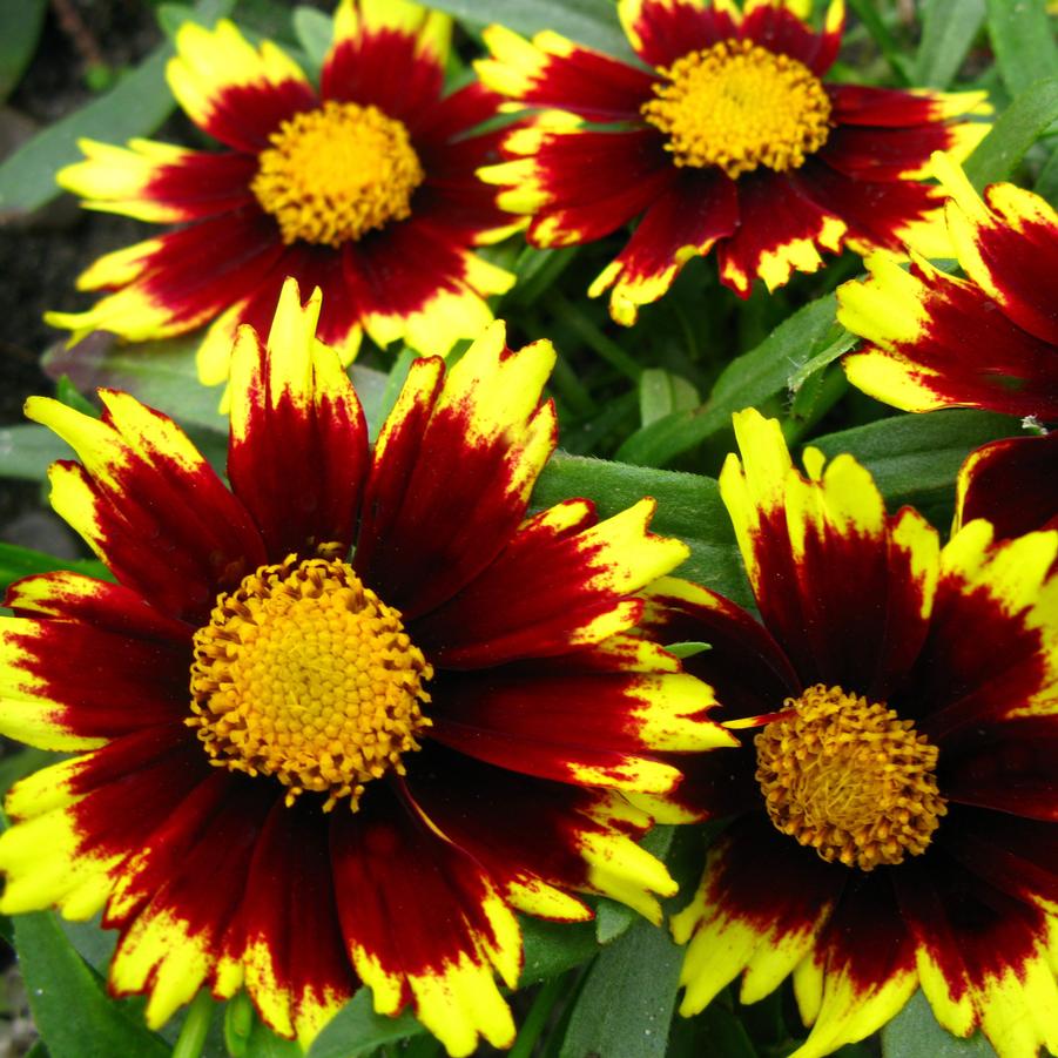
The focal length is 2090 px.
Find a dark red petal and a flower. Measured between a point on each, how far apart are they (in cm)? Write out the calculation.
Dark red petal: pixel (298, 458), depth ≈ 12.0 cm
Flower: pixel (966, 312), depth ≈ 12.3 cm
Gap across the image ≈ 4.0 cm
Depth gap = 12.3 - 12.0 = 0.3 cm
Straight-line distance = sqrt(gap across the image^2 + depth gap^2) = sqrt(4.0^2 + 0.3^2) = 4.0 cm
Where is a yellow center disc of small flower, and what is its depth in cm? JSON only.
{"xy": [307, 680], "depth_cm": 11.7}
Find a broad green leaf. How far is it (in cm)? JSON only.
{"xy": [740, 386], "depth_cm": 13.5}
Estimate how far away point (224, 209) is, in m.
0.15
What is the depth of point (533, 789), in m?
0.12
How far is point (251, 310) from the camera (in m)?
0.14
